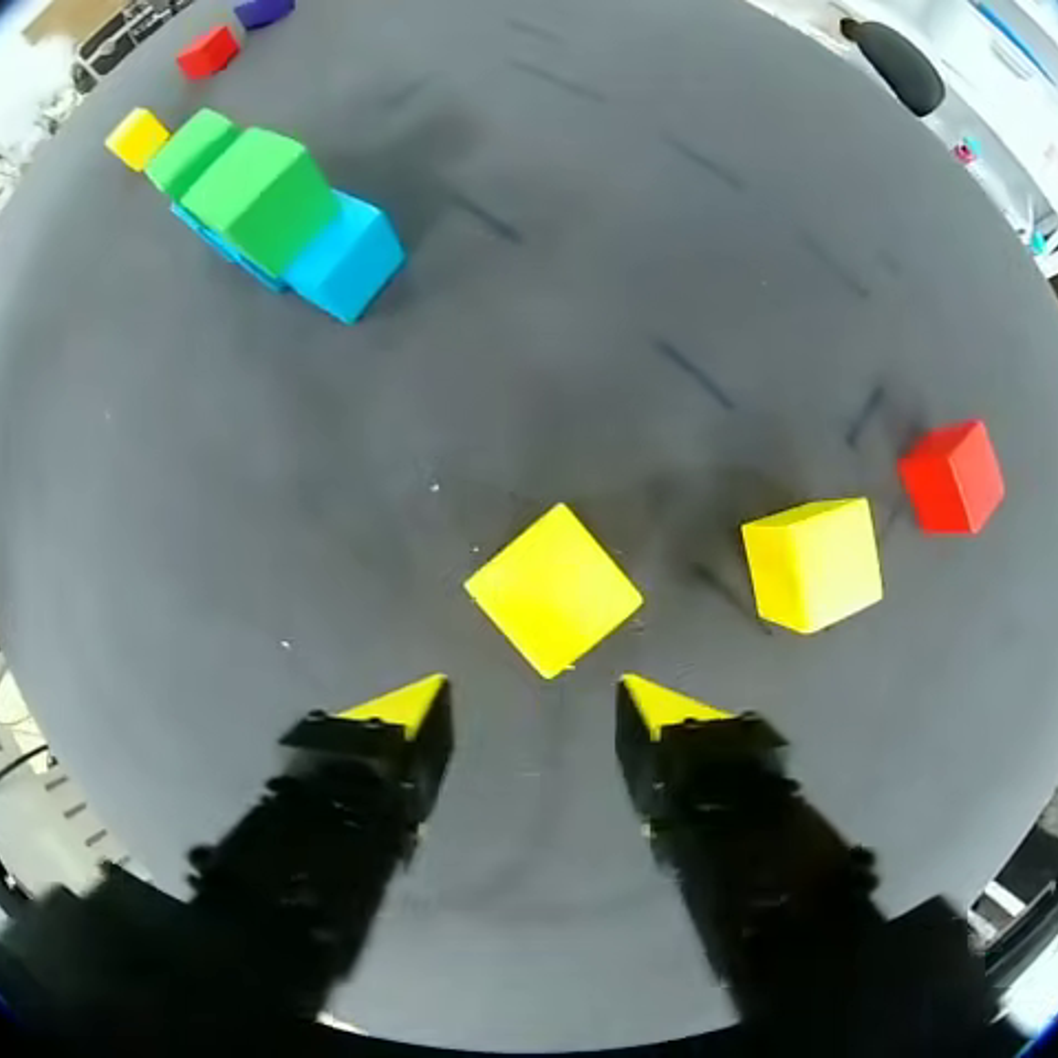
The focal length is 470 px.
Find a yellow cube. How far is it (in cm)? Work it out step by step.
Location: (552, 589)
Edge pixels: (512, 543), (596, 643)
Apparent size = √((596 − 512)² + (643 − 543)²) = 131 px
Real size ≈ 3.0 cm
Depth = focal length × real size / apparent size = 470 × 3.0 / 131 = 10.8 cm
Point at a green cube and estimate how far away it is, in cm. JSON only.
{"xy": [263, 197], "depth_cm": 7.8}
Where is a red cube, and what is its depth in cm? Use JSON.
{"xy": [948, 472], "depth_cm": 11.1}
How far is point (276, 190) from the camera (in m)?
0.08
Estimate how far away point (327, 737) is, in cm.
6.8
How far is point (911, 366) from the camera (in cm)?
13.8
